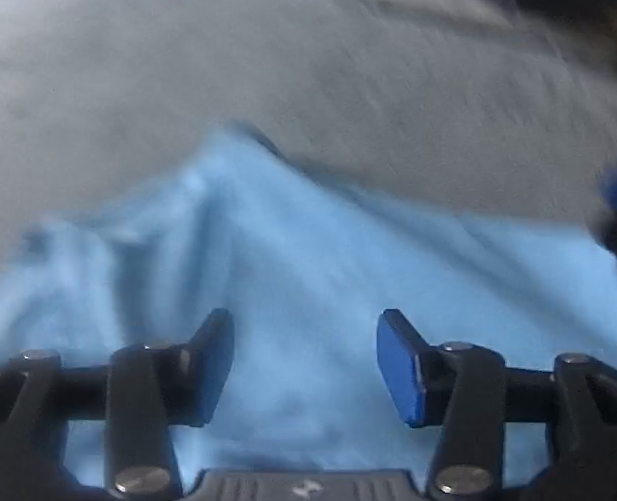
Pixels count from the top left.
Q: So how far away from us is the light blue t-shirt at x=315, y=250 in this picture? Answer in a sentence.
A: The camera is 22.8cm from the light blue t-shirt at x=315, y=250.
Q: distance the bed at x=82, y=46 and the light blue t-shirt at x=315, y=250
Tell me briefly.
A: Close to 30.7cm.
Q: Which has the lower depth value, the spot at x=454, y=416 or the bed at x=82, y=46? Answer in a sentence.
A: That would be the spot at x=454, y=416.
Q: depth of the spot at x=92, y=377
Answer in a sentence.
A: It's 8.8cm away.
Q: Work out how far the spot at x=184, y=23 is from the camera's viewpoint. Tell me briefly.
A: Approximately 41.6cm.
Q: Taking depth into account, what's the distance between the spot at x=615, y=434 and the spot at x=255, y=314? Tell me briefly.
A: About 15.8cm apart.
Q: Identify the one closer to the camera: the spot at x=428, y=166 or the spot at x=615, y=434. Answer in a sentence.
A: The nearer one is the spot at x=615, y=434.
